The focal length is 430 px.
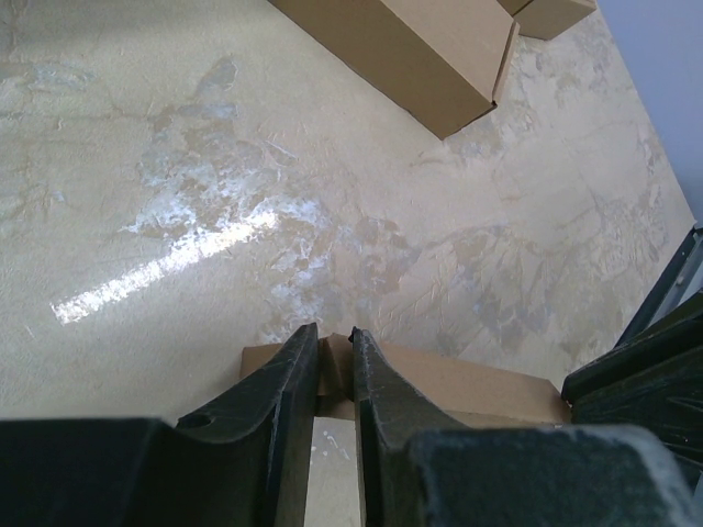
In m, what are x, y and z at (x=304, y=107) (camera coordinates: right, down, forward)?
(-0.033, -0.100, 0.265)

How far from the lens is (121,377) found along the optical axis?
0.185 meters

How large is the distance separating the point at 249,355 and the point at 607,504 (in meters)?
0.195

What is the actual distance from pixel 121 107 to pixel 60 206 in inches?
2.28

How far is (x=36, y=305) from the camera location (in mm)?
174

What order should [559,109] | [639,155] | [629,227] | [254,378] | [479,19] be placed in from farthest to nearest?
[639,155] > [629,227] > [559,109] > [479,19] > [254,378]

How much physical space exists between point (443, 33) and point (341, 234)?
14.7cm

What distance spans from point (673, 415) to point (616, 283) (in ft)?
0.963

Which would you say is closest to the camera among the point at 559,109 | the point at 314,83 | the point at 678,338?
the point at 678,338

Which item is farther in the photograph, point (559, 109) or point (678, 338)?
point (559, 109)

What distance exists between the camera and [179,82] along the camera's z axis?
0.225m

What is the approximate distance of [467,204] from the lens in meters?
0.328

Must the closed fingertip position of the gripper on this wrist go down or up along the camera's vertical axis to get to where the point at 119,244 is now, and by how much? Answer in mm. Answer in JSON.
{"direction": "up", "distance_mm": 35}

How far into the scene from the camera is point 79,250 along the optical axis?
186mm

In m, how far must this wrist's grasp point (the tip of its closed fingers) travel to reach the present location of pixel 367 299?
0.114

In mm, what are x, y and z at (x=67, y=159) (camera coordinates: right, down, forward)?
(-131, -48, 190)

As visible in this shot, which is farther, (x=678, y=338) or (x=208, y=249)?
(x=208, y=249)

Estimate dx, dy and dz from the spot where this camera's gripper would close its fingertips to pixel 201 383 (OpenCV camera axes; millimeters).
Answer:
(-66, 31, 54)

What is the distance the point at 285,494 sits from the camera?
0.074 m

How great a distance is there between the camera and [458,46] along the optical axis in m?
0.279

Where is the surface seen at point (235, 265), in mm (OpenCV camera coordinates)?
(-64, -1, 222)

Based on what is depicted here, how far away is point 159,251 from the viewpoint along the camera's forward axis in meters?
0.203

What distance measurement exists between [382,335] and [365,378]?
165mm

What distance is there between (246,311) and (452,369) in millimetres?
107

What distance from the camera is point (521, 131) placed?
0.388m

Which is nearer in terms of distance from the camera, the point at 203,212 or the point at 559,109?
the point at 203,212

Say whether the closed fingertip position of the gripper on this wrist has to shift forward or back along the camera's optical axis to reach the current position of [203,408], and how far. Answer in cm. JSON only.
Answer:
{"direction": "back", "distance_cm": 6.8}
